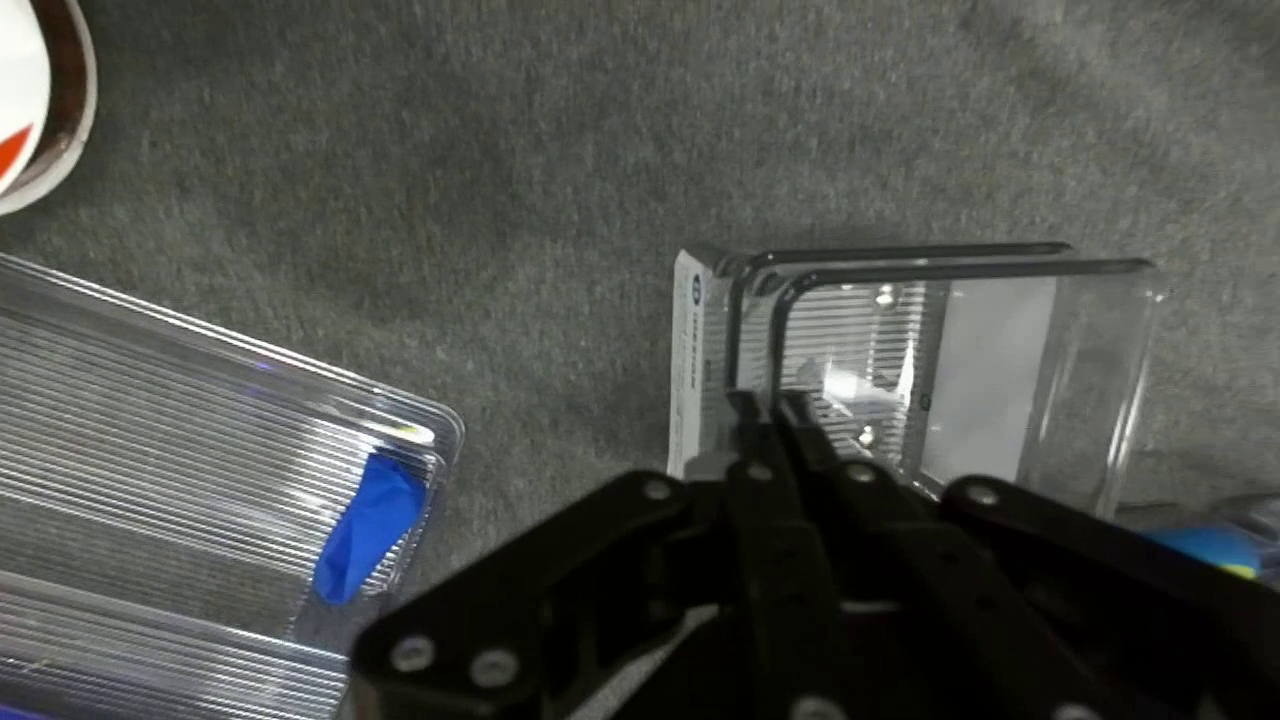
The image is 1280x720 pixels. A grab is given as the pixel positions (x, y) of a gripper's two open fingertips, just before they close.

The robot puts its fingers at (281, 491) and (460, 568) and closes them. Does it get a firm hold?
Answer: Yes

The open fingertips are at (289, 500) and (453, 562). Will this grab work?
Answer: Yes

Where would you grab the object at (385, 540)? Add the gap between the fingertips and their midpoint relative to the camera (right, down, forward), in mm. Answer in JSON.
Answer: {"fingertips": [[307, 508], [434, 559]], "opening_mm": 50, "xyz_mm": [-100, 64, 275]}

